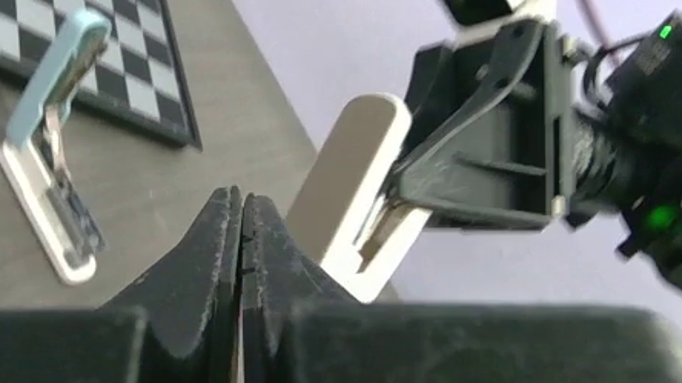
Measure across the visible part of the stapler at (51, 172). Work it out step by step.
Actual span ≈ 14.2 cm
Opposite edges: (49, 260), (55, 37)
Span in pixels = √((55 - 49)² + (260 - 37)²) = 223 px
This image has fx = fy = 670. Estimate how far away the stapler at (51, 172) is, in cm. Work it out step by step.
Distance from the camera = focal length × actual span / span in pixels = 670 × 14.2 / 223 = 42.7 cm
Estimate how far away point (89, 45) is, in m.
0.409
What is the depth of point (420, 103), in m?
0.345
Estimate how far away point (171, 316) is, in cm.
7.9
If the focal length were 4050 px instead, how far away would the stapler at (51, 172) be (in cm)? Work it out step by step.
Distance from the camera = focal length × actual span / span in pixels = 4050 × 14.2 / 223 = 257.9 cm
